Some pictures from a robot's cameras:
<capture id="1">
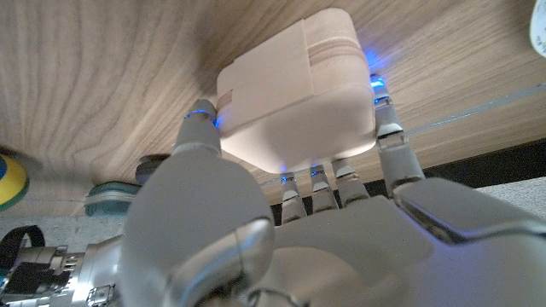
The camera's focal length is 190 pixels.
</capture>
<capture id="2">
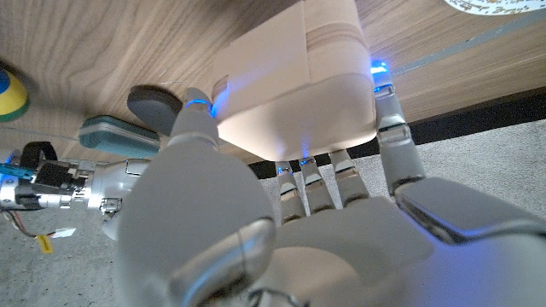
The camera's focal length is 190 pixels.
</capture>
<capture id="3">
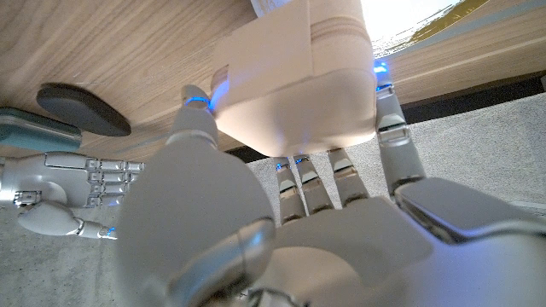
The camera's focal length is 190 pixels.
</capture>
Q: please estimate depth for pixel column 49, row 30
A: 19.9 centimetres.
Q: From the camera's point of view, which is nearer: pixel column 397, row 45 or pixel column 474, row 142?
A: Pixel column 397, row 45.
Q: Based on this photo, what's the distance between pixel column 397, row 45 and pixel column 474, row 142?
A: 29.5 centimetres.
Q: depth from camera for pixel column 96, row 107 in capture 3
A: 30.8 centimetres.
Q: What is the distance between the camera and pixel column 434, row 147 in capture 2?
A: 38.9 centimetres.
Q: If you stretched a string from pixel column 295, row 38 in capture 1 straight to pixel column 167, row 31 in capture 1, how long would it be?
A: 7.0 centimetres.
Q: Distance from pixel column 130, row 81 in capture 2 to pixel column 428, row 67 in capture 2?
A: 40.6 centimetres.
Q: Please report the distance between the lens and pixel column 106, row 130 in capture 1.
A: 18.0 centimetres.
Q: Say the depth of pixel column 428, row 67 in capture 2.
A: 26.1 centimetres.
